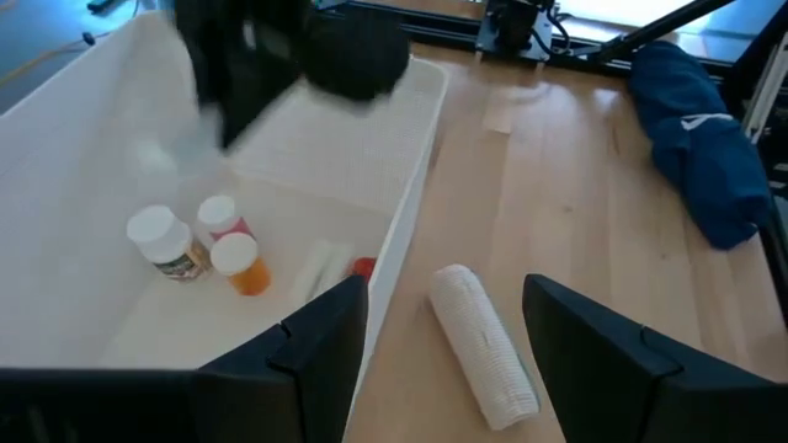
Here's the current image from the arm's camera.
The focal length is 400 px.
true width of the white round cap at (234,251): 4.6 cm
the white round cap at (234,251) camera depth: 40.8 cm
